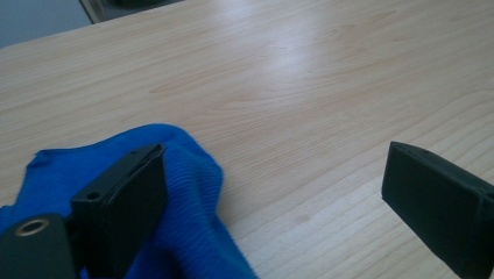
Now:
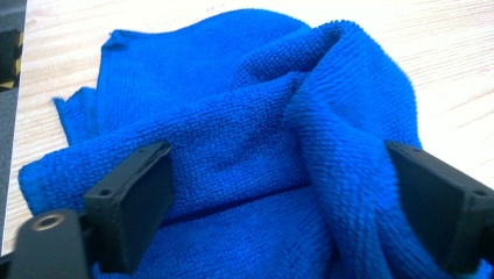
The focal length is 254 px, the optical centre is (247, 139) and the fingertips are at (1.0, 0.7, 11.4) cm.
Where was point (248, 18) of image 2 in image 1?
[146, 132]
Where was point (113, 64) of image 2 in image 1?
[35, 180]
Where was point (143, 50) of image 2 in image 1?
[63, 164]
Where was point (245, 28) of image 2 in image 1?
[143, 140]
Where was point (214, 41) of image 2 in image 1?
[120, 152]
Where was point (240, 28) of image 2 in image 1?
[139, 140]
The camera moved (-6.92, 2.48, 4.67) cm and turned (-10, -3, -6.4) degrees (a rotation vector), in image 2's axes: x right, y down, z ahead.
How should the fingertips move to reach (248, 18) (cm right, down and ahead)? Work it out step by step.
In image 1: (146, 132)
Lens distortion: small
Corrected for the turn = (146, 132) rotated by (10, 3, 6.4) degrees = (163, 77)
Shift in x = 163 - 248 = -85 px
Pixels from centre = 163 - 247 = -84 px
Depth = (focal length * move right - pixels from centre * move ahead) / shift = (254 * (-6.92) - (-84) * 4.67) / (-85) = (-1757.68 - (-392.28)) / (-85) = -1365.4 / (-85) = 16.1 cm
Right of the camera = (x - centre x) * depth / focal length = (248 - 247) * 16.1 / 254 = 0.1 cm
Down from the camera = (y - centre y) * depth / focal length = (18 - 139) * 16.1 / 254 = -7.7 cm
From the fingertips = (right, down, depth) - fingertips = (0.1, -7.7, 16.1) - (1.0, 0.7, 11.4) = (-0.9, -8.4, 4.7) cm
Would closing now pinch that exact spot? no
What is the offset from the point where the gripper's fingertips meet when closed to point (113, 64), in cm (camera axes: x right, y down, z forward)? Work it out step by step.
In image 1: (35, 180)
Lens distortion: small
Corrected for the turn = (35, 180) rotated by (10, 3, 6.4) degrees = (57, 113)
Shift in x = 57 - 113 = -56 px
Pixels from centre = 57 - 247 = -190 px
Depth = (focal length * move right - pixels from centre * move ahead) / shift = (254 * (-6.92) - (-190) * 4.67) / (-56) = (-1757.68 - (-887.3)) / (-56) = -870.38 / (-56) = 15.5 cm
Right of the camera = (x - centre x) * depth / focal length = (113 - 247) * 15.5 / 254 = -8.2 cm
Down from the camera = (y - centre y) * depth / focal length = (64 - 139) * 15.5 / 254 = -4.6 cm
From the fingertips = (right, down, depth) - fingertips = (-8.2, -4.6, 15.5) - (1.0, 0.7, 11.4) = (-9.2, -5.3, 4.1) cm
Would closing now pinch that exact spot? no
